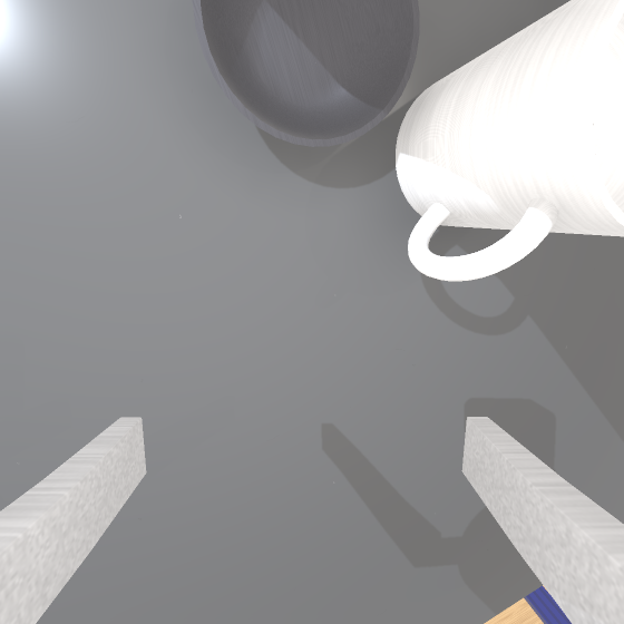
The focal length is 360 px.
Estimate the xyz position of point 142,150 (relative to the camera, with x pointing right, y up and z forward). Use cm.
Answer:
(-8.1, 7.7, 17.2)

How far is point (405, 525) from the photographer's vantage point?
0.904 feet

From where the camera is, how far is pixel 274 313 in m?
0.208

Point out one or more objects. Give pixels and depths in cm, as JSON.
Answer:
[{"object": "mug", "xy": [520, 142], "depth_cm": 11.8}]

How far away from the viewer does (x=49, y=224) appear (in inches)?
6.71

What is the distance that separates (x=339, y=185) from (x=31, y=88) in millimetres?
145

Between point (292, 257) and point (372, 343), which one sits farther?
point (372, 343)

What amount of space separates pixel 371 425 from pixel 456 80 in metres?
0.199

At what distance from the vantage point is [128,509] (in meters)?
0.218

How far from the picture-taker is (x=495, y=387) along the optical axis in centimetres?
26.1

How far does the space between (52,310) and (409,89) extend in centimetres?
21.7

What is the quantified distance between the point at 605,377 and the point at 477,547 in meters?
0.174

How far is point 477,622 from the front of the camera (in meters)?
0.329

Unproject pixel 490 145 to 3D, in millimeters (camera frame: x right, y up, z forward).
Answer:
(65, 61, 131)

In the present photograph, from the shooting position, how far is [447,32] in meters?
0.190

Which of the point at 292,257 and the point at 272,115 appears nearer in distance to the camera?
the point at 272,115

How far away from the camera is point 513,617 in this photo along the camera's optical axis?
5.107 ft
